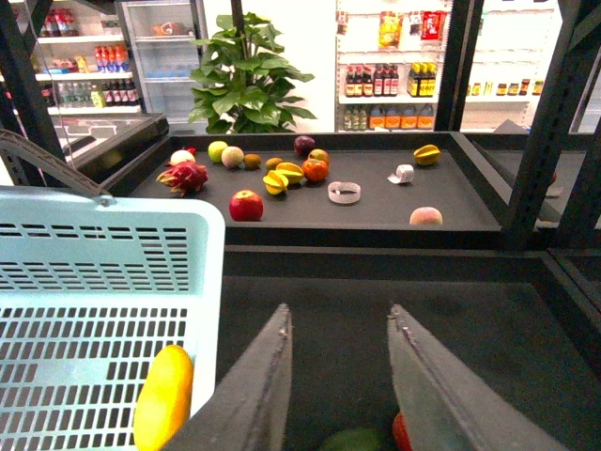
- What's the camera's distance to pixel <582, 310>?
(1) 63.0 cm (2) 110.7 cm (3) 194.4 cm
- (1) 63.0 cm
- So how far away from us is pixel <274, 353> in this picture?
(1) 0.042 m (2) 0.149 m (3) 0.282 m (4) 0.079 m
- (4) 0.079 m
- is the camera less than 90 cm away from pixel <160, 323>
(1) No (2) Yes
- (2) Yes
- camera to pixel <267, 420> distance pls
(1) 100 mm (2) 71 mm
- (2) 71 mm
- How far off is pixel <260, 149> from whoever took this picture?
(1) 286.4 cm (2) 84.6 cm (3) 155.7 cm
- (3) 155.7 cm
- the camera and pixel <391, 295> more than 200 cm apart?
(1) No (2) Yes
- (1) No
